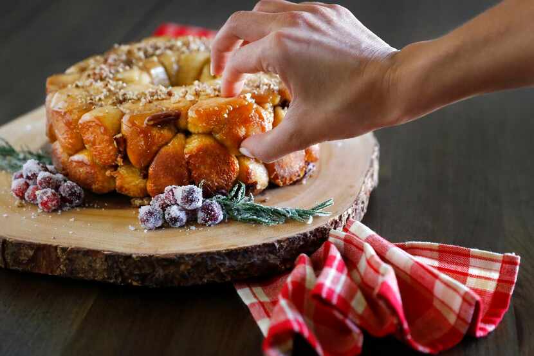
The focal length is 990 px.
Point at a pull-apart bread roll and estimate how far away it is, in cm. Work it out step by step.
Position in the image: (163, 121)
Opposite edges: (47, 108), (317, 147)
Span in pixels = √((317 − 47)² + (147 − 108)²) = 273 px
True span ≈ 22.1 cm
Distance from the camera = focal length × true span ÷ span in pixels = 990 × 22.1 ÷ 273 = 80.1 cm
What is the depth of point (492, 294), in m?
0.734
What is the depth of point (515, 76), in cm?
65.2
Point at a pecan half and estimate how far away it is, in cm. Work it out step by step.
Position in the image: (162, 118)
Opposite edges: (145, 121), (179, 114)
Span in pixels = √((179 − 145)² + (121 − 114)²) = 35 px
True span ≈ 2.8 cm
Distance from the camera = focal length × true span ÷ span in pixels = 990 × 2.8 ÷ 35 = 79.2 cm
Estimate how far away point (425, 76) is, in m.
0.673
